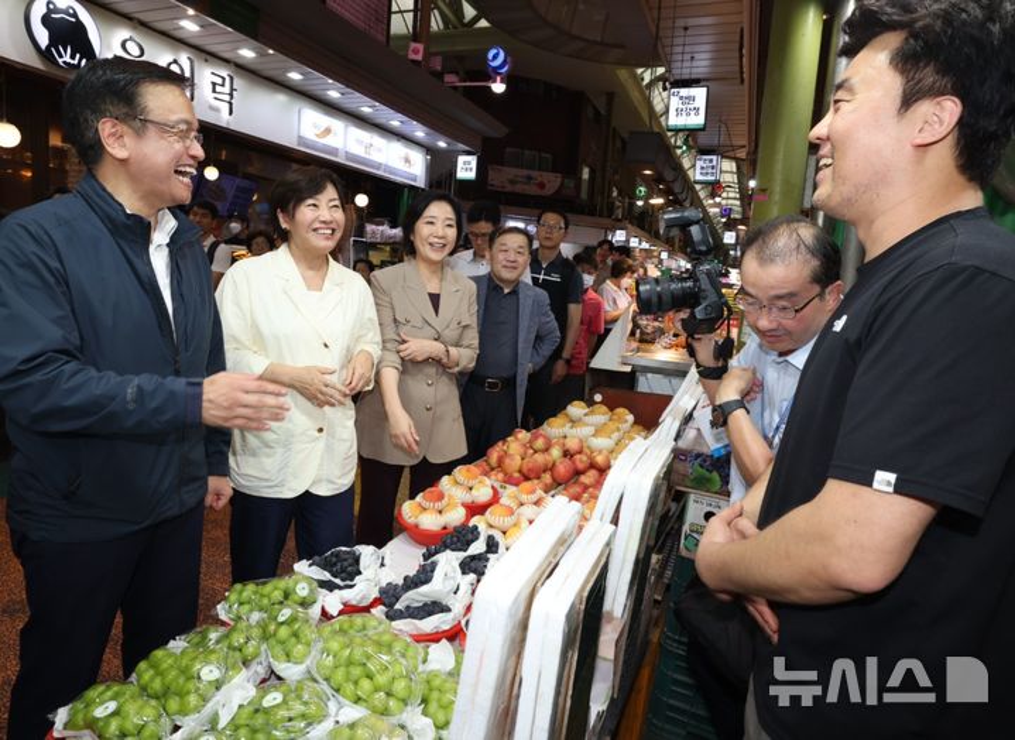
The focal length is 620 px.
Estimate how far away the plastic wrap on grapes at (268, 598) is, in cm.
152.1
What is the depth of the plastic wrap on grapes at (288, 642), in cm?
136.2
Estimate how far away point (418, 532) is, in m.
1.98
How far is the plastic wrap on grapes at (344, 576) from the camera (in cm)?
167.8
